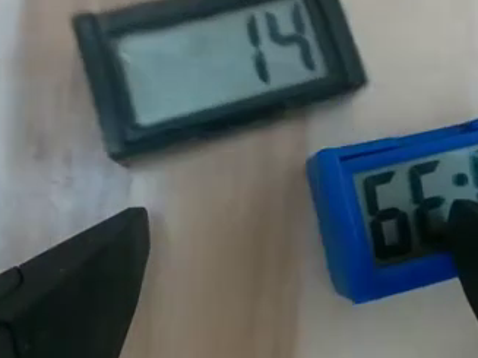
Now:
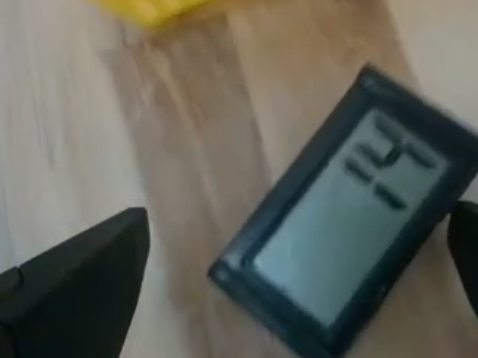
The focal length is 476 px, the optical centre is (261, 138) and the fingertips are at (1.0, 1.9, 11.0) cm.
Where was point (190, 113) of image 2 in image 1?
out of view
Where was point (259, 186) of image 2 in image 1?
out of view
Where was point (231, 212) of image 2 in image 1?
[106, 4]
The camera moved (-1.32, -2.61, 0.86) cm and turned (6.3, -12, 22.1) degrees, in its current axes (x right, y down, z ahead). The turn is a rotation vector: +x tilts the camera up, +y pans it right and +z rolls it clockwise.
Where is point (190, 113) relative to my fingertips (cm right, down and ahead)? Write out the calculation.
Same point in image 1: out of view, so can't triangulate
Depth by eye ≈ 13.5 cm
Right of the camera = (x - centre x) * depth / focal length = (190 - 261) * 13.5 / 476 = -2.0 cm
Down from the camera = (y - centre y) * depth / focal length = (113 - 138) * 13.5 / 476 = -0.7 cm
From the fingertips = (right, down, depth) - fingertips = (-2.0, -0.7, 13.5) - (1.0, 1.9, 11.0) = (-3.0, -2.6, 2.5) cm
Between the fingers? no
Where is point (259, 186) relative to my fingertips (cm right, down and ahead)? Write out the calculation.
Same point in image 1: out of view, so can't triangulate
Depth by eye ≈ 12.6 cm
Right of the camera = (x - centre x) * depth / focal length = (259 - 261) * 12.6 / 476 = -0.1 cm
Down from the camera = (y - centre y) * depth / focal length = (186 - 138) * 12.6 / 476 = 1.3 cm
From the fingertips = (right, down, depth) - fingertips = (-0.1, 1.3, 12.6) - (1.0, 1.9, 11.0) = (-1.1, -0.6, 1.6) cm
Between the fingers? no
